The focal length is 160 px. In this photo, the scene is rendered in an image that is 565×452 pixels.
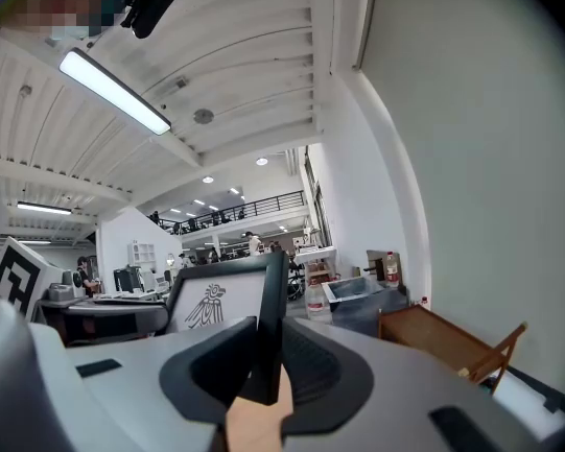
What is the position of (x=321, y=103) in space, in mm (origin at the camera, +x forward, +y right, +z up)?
(1672, 485, 1487)

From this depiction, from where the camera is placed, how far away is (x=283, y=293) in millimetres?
111

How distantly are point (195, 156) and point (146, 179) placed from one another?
122.5cm

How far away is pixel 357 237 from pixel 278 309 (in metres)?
1.88

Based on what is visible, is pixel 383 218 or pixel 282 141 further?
pixel 282 141

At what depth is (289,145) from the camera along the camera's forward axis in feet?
7.49

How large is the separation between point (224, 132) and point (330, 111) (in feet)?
4.63

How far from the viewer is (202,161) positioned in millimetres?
2314

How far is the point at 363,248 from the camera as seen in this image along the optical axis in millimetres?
1610

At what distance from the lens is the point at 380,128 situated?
966 mm

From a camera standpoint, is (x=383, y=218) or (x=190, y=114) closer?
(x=383, y=218)

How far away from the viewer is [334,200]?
250.3 cm

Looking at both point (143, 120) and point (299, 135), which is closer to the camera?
point (143, 120)

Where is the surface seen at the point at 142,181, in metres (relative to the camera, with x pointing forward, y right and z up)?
(2.347, -2.649, 0.928)

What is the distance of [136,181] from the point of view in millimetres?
2267

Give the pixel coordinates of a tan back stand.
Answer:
(252, 437)

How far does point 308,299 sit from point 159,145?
2949 mm

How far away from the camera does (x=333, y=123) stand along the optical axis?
1632 mm
